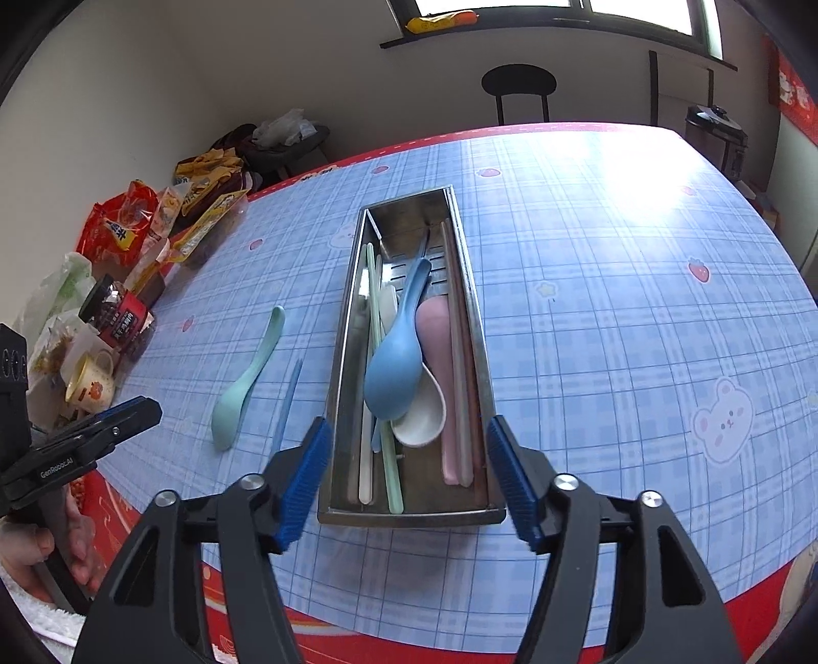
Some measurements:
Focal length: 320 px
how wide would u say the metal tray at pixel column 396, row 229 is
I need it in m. Roughly 0.095 m.
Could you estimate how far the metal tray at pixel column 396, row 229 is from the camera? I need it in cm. Roughly 31.8 cm.
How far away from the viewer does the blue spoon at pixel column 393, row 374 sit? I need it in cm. Roughly 18.2 cm.
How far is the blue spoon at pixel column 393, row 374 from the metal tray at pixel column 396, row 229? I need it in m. Roughly 0.193 m.
